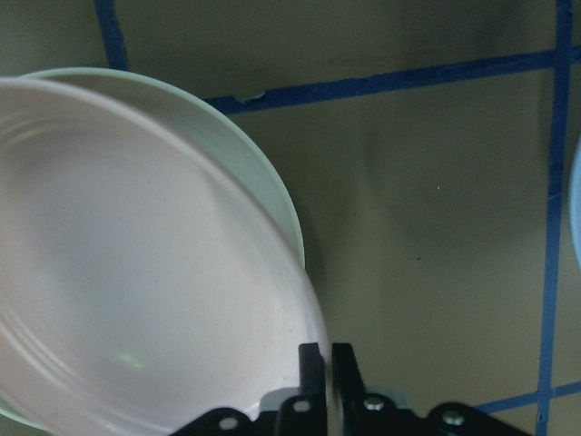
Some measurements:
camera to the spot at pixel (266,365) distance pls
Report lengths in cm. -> 19.4 centimeters
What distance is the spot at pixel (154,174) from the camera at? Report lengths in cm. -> 19.2 centimeters
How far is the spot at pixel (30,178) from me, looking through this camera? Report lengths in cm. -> 19.6 centimeters
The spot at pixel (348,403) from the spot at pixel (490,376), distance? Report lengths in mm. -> 233 millimeters
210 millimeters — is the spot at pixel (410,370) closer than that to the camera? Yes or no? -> no
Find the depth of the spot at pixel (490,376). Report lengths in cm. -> 30.4 centimeters
